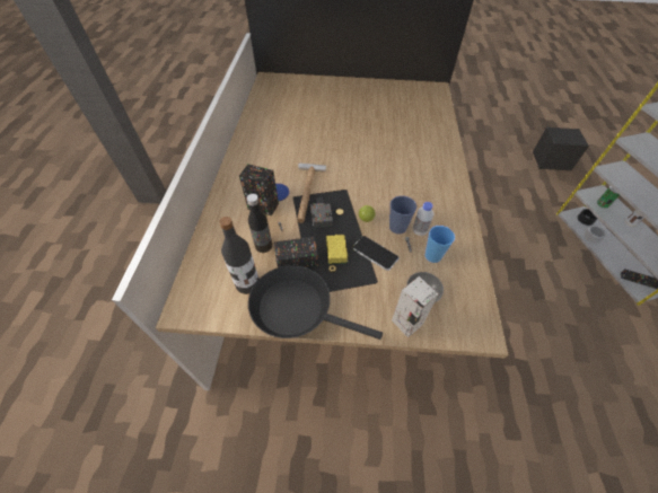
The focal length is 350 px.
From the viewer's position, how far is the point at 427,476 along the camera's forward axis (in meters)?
1.343

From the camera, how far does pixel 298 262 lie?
1.123 meters

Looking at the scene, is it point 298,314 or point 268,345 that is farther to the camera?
point 268,345

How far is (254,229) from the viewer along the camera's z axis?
1095 millimetres

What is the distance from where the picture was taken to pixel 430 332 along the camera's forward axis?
1.023 meters

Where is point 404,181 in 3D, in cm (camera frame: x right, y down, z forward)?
(30.2, -26.1, 140.6)

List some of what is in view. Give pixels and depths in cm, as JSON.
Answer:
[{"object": "hammer", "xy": [307, 186], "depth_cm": 134.7}, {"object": "cup", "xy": [440, 237], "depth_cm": 115.2}, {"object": "box", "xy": [297, 252], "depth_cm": 111.5}, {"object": "bottle", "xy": [259, 226], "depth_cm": 108.3}]

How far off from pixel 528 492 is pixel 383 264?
1.054 meters

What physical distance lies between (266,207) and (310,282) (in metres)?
0.336

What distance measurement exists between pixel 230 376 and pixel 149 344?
1.397 feet

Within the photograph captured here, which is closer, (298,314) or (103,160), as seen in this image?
(298,314)

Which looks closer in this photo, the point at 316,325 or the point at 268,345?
the point at 316,325

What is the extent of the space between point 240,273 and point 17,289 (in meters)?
1.583

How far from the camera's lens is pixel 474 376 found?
1.570 metres

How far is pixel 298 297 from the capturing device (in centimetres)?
108.7

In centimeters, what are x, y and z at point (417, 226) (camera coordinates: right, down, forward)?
(30.4, -7.0, 121.5)

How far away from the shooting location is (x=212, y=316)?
3.456 ft

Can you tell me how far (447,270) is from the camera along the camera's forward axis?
1.153 metres
